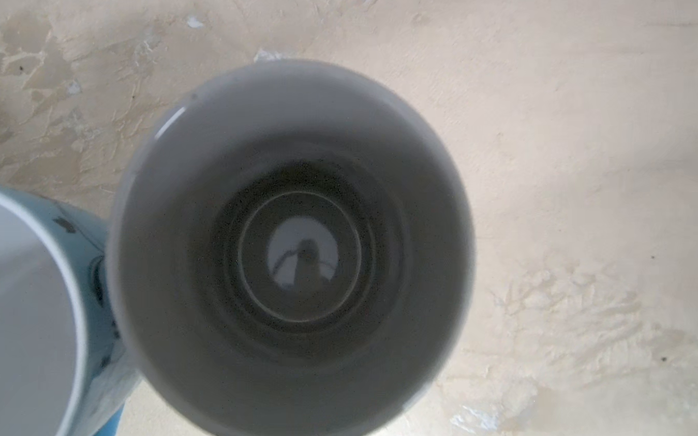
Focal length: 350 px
Prompt: what is distance of the point at (683, 300) to the camera
Response: Approx. 20.7 centimetres

Prompt: The point at (550, 369) to the point at (683, 300), how far?
Response: Approx. 7.7 centimetres

Prompt: How far is the point at (522, 173) located from the point at (464, 137)?
Response: Approx. 3.6 centimetres

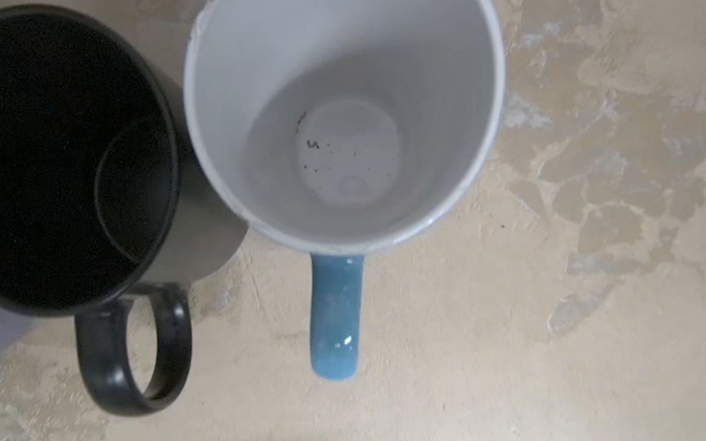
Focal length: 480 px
Prompt: what is distance of the point at (14, 292) to the camera
Response: Approx. 13.6 centimetres

Prompt: The point at (113, 337) to the point at (438, 216), how far?
Response: Approx. 10.8 centimetres

Prompt: How far is the point at (14, 292) located from the point at (87, 177)?
Response: Approx. 9.4 centimetres

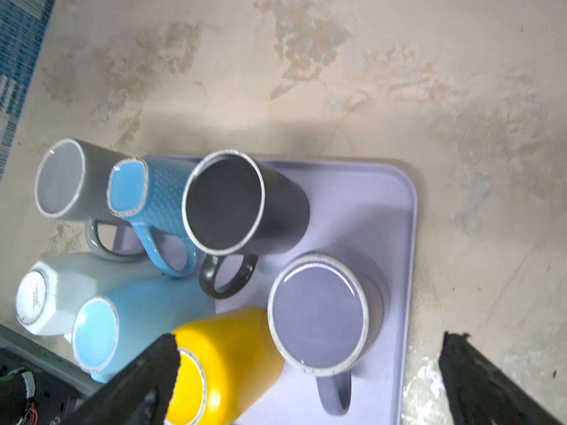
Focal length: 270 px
Prompt: what is distance of the point at (277, 17) to the camera
Response: Approx. 34.9 centimetres

Prompt: The point at (230, 112) to the point at (389, 11), how far?
Response: Approx. 22.0 centimetres

Prompt: How far is the point at (277, 17) located from the point at (14, 408)?
Response: Approx. 59.5 centimetres

